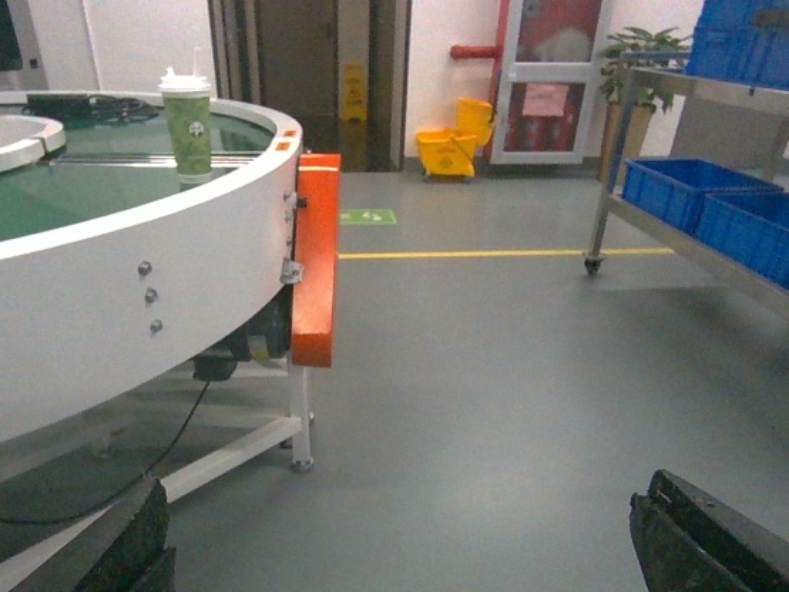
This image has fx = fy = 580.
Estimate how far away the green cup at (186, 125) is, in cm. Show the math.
Real size: about 6.8 cm
Edge pixels: (168, 125), (208, 125)
Size in pixels = 208 - 168 = 40 px
Depth = focal length * real size / size in pixels = 580 * 6.8 / 40 = 98.6 cm
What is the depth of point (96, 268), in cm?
72.8
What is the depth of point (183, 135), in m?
1.013
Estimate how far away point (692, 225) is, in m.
2.069
